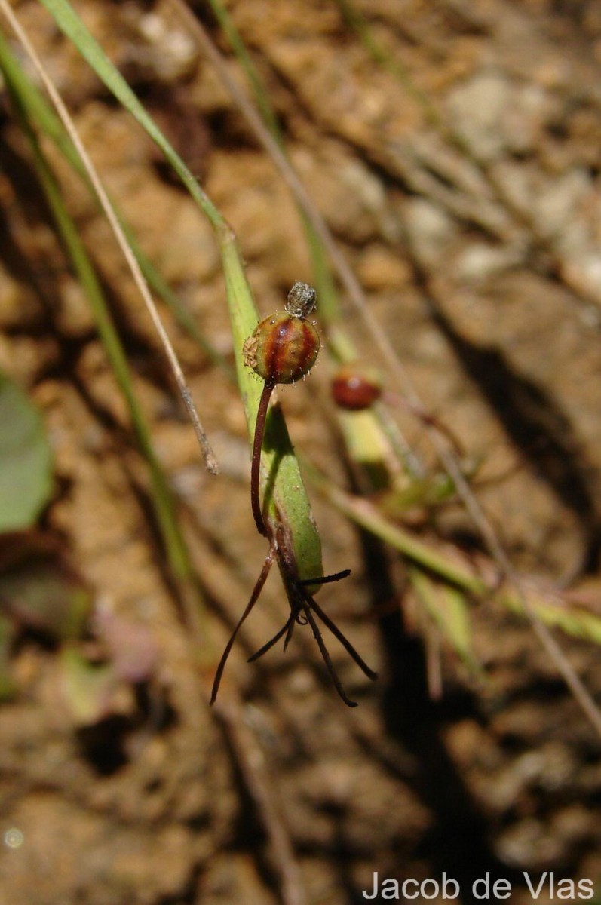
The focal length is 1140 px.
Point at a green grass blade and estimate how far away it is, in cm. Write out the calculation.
Position in the image: (275, 430)
Edges: (224, 248), (311, 576)
Size in the image = sqrt((311 - 224)**2 + (576 - 248)**2) = 339 px
Actual size ~ 1.9 cm
Depth = focal length * actual size / size in the image = 1140 * 1.9 / 339 = 6.4 cm
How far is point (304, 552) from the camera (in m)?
0.063
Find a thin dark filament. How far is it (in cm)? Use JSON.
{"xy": [242, 620], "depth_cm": 6.1}
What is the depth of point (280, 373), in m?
0.061
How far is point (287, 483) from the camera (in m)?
0.065
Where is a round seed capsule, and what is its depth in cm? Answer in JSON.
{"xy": [281, 348], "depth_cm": 6.1}
